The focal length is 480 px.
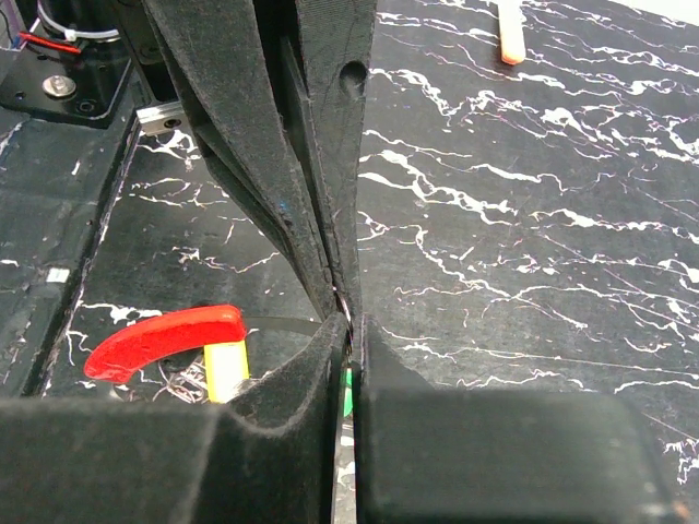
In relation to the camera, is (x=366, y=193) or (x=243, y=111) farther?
(x=366, y=193)

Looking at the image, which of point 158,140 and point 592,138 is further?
point 592,138

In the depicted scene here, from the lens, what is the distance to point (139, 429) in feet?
0.11

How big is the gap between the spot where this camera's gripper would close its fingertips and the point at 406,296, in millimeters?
167

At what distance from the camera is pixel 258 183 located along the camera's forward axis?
130 mm

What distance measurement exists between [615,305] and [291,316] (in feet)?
0.79

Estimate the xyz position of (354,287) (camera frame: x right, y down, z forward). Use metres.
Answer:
(0.002, 0.008, 0.154)

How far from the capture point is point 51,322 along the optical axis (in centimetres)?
26.2

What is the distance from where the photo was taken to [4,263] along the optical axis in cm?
27.3

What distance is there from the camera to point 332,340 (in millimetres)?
123

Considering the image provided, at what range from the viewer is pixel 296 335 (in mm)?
283

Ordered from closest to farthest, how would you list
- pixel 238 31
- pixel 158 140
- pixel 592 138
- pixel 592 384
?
1. pixel 238 31
2. pixel 592 384
3. pixel 158 140
4. pixel 592 138

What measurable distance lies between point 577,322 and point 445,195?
134 millimetres

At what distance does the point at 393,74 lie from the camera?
428 mm

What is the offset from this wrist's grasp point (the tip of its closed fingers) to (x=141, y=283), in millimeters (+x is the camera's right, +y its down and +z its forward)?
(-121, -7, 132)

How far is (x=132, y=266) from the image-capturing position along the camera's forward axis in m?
0.28

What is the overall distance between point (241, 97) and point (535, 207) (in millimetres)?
317

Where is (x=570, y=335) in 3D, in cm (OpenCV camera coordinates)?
(15.5, 5.1, 32.2)

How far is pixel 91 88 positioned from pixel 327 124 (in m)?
0.29

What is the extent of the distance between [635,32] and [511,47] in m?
0.23

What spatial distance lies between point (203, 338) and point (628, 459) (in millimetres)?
154

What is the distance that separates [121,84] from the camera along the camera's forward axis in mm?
350

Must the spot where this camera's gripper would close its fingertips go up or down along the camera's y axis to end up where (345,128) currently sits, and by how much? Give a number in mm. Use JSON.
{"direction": "up", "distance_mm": 55}

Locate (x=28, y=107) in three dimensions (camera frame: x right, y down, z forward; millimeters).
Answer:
(-212, -102, 323)

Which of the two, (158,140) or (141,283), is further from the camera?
(158,140)

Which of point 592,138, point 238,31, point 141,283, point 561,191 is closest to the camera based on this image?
point 238,31

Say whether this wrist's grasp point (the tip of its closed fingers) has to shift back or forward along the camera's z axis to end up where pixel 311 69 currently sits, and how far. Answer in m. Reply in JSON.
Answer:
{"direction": "back", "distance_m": 0.032}
